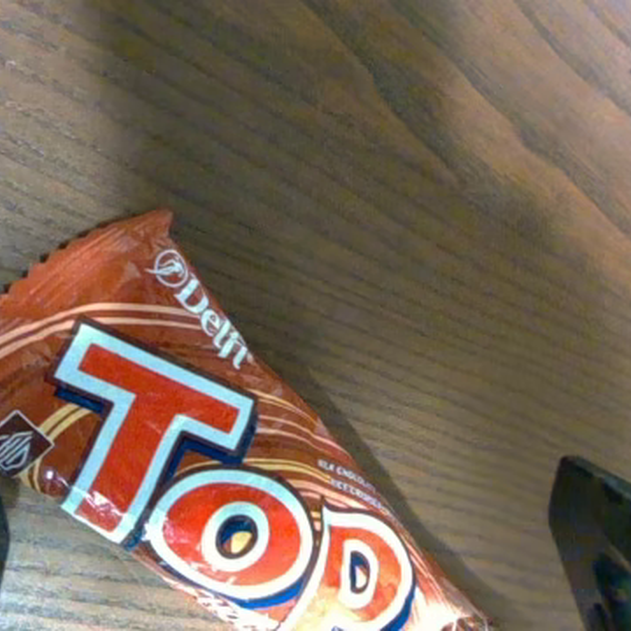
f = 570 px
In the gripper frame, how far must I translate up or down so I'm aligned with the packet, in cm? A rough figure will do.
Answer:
Jog 2 centimetres up.
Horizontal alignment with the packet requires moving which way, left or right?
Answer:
The answer is left.
